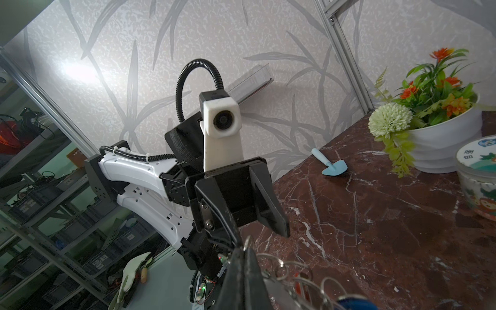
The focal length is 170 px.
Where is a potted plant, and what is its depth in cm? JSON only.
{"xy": [427, 121], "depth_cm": 31.5}
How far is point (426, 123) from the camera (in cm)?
31.5
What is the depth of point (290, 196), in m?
0.584
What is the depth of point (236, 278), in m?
0.070
